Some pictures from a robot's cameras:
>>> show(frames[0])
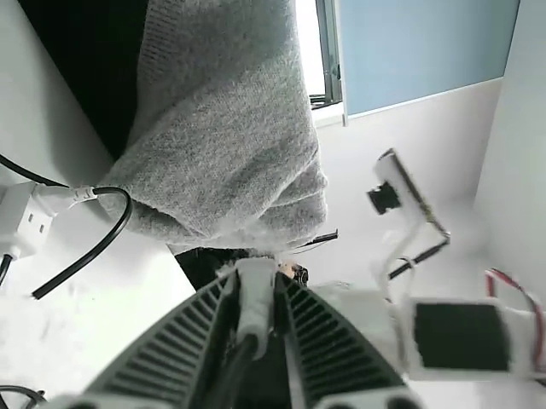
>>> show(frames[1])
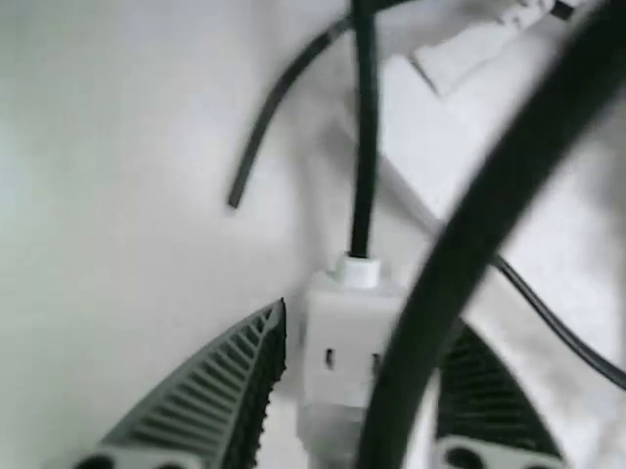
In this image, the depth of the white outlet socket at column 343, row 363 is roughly 0.11 metres.
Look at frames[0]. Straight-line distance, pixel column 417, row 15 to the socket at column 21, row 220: 2.27 metres.
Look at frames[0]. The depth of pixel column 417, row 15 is 2.06 metres.
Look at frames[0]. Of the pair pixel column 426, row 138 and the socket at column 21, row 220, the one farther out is pixel column 426, row 138.
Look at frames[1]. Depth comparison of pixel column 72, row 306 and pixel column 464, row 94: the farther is pixel column 72, row 306.
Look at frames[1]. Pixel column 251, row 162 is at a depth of 0.15 metres.
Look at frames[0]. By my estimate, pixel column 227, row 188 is 0.40 metres from the camera.
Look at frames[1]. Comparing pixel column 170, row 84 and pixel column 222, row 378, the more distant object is pixel column 170, row 84.
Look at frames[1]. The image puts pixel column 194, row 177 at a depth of 0.15 metres.
